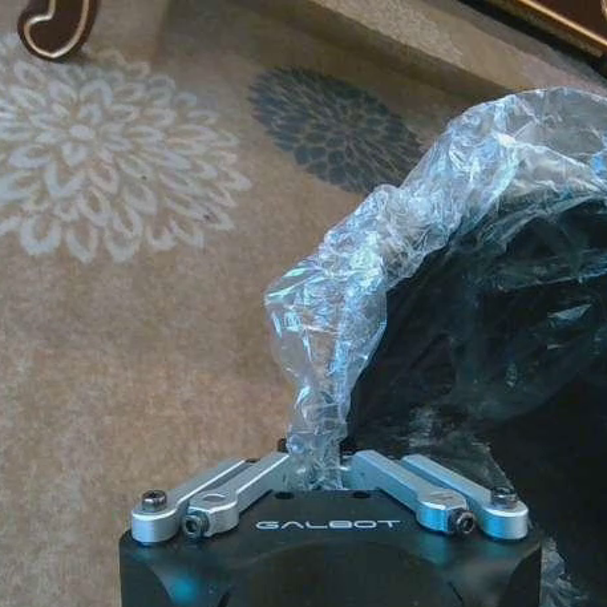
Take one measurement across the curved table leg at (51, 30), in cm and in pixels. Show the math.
Actual span ~ 9.9 cm
Edge pixels: (17, 30), (90, 30)
Apparent span = 90 - 17 = 73 px
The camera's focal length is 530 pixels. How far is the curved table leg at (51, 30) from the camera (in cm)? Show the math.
Distance from the camera = focal length * actual span / apparent span = 530 * 9.9 / 73 = 71.9 cm
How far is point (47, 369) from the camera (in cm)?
47.9
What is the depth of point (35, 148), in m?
0.634
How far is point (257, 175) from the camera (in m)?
0.776
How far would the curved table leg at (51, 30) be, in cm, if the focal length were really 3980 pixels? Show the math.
Distance from the camera = focal length * actual span / apparent span = 3980 * 9.9 / 73 = 539.8 cm
